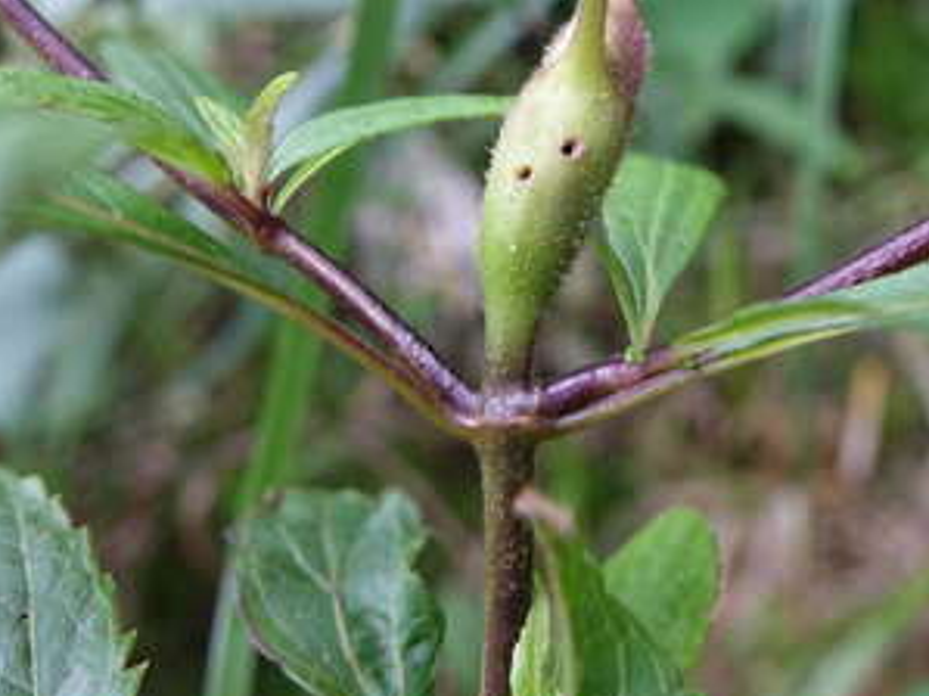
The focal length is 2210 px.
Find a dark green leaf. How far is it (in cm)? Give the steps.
Position in the image: (654, 234)
Edge pixels: (632, 352), (672, 163)
Size in the image = sqrt((672 - 632)^2 + (352 - 163)^2) = 193 px
Real size ≈ 1.3 cm
Depth = focal length * real size / size in the image = 2210 * 1.3 / 193 = 14.9 cm
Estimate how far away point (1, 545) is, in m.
0.145
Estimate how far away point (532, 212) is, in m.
0.127
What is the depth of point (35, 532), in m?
0.145
